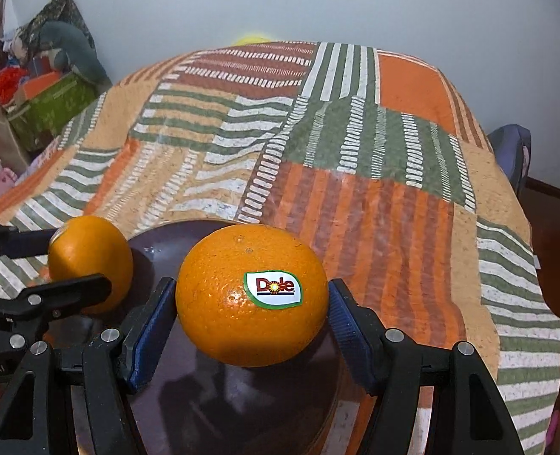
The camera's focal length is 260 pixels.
what depth is pixel [378, 197] at
Answer in cm. Round it. Answer in a sentence. The camera depth at pixel [378, 197] is 21 cm.
Which is farther away in this picture, pixel [385, 200] or pixel [107, 100]? Answer in a sentence. Of pixel [385, 200] and pixel [107, 100], the more distant from the viewpoint is pixel [107, 100].
Pixel [227, 403] or pixel [181, 120], farther from camera? Answer in a sentence. Of pixel [227, 403] and pixel [181, 120], the one sitting further away is pixel [181, 120].
